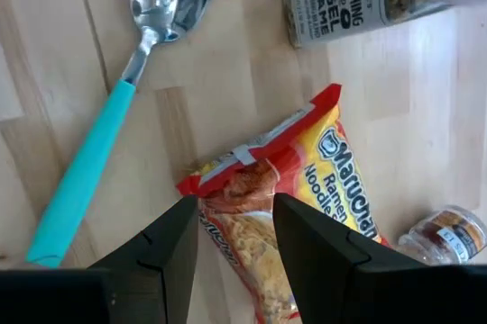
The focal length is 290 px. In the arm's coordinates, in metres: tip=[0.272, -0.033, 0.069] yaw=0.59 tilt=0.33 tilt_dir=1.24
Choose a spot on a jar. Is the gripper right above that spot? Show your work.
Jar: pixel (446, 238)
Spot straight below the gripper: (202, 174)
Error right in the image ≈ 0.192 m
Error up in the image ≈ -0.060 m
Image right, in the arm's axes = (cos(yaw), sin(yaw)) = (cos(0.59), sin(0.59)) = (0.831, 0.556)
Image up, in the arm's axes = (-sin(yaw), cos(yaw)) = (-0.556, 0.831)
Move = error right × image right + error up × image up = 0.192 × (0.831, 0.556) + (-0.060) × (-0.556, 0.831) = (0.193, 0.057) m
New position = tip + move = (0.272, -0.033) + (0.193, 0.057) = (0.465, 0.024) m
Distance to move = √(0.193² + 0.057²) = 0.201 m
Lined up (within 0.02 m)? 0.201 ≥ 0.02, so no
